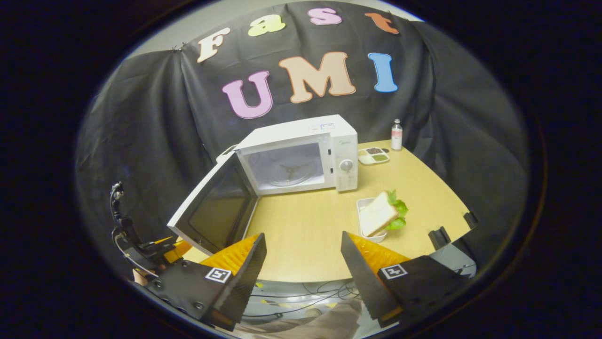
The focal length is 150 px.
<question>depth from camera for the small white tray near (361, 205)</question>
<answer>Roughly 46.3 cm.</answer>
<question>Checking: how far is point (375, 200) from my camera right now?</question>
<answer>39.2 cm.</answer>
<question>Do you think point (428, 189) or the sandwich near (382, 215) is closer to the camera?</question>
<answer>The sandwich near (382, 215) is in front.</answer>
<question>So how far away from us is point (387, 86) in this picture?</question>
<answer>Close to 61.0 cm.</answer>
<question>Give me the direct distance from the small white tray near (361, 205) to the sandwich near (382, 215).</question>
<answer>Looks like 13.2 cm.</answer>
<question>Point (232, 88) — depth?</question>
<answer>The camera is 66.5 cm from point (232, 88).</answer>
